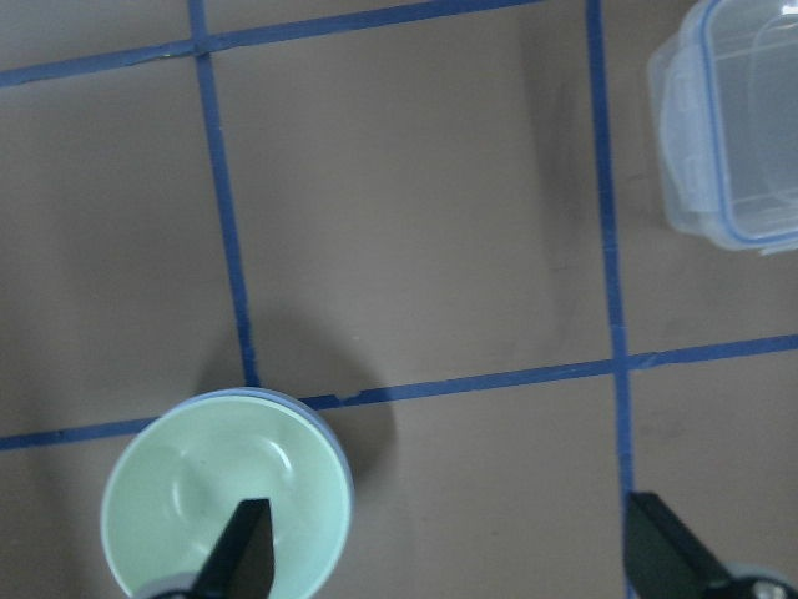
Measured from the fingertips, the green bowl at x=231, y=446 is 11in away.
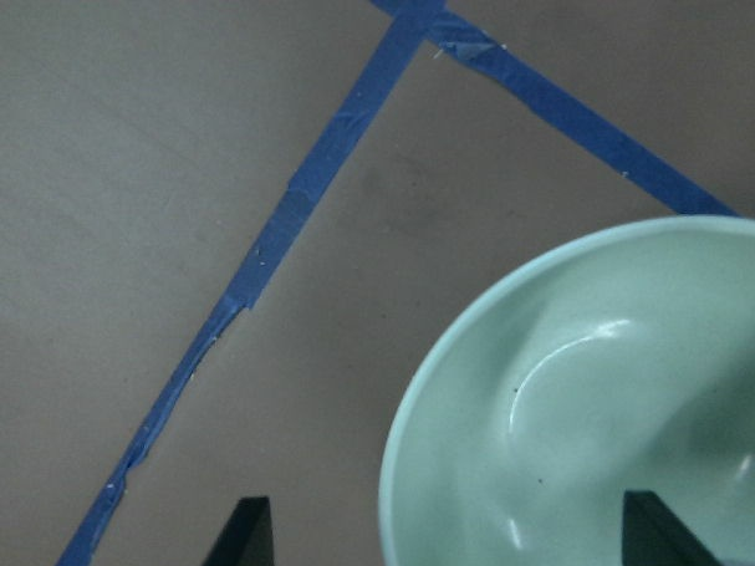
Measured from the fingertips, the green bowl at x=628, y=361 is 3in away.
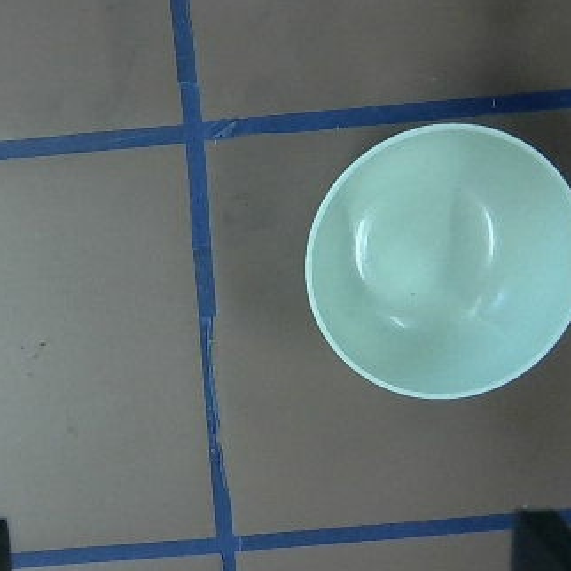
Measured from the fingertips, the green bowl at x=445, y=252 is 12in away.
